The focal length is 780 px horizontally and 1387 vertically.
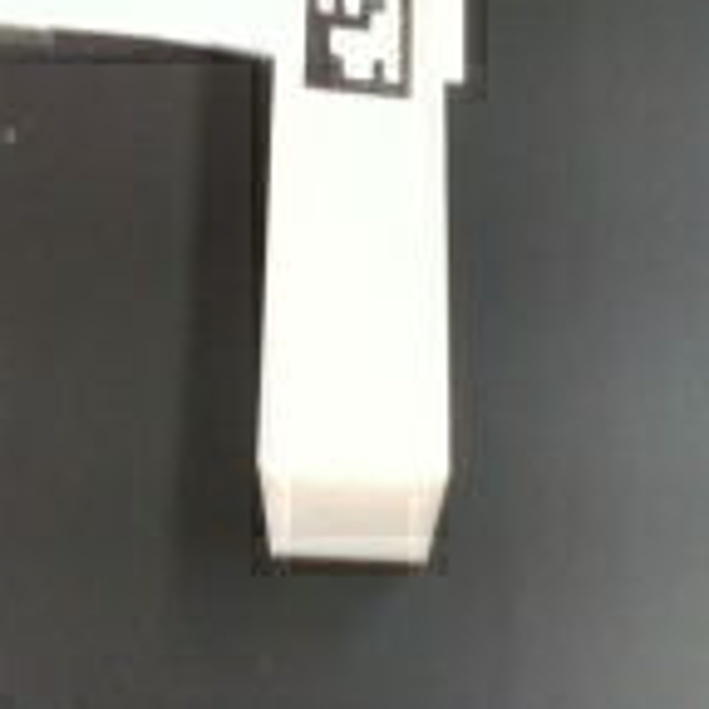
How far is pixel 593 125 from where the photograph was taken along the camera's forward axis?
17.5 cm

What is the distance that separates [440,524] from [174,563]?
0.051 meters

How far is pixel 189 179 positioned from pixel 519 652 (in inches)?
3.46

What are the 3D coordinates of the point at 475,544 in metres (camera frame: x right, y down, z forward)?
(0.024, 0.021, 0.151)

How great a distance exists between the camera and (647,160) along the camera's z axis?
174 mm

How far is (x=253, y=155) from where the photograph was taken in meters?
0.170

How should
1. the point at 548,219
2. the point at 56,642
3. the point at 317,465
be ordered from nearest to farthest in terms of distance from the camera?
the point at 317,465, the point at 56,642, the point at 548,219

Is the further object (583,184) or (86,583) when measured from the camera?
(583,184)

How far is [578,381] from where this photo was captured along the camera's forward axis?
16.0cm

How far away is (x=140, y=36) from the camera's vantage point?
17.6 centimetres

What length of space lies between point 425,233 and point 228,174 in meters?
0.055

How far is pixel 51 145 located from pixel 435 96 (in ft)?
0.278

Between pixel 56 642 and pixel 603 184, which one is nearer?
pixel 56 642

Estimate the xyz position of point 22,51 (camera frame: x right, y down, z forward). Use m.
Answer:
(-0.073, -0.037, 0.174)

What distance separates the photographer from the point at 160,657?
0.144 m

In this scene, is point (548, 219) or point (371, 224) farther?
point (548, 219)

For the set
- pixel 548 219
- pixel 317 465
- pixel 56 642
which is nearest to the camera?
pixel 317 465

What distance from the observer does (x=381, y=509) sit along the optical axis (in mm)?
132

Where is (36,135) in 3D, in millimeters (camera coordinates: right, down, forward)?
(-68, -26, 169)

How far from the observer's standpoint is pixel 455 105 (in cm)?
17.5

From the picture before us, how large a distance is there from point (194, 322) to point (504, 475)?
0.066 meters

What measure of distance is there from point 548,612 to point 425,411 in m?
0.042

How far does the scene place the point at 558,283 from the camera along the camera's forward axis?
0.544 feet
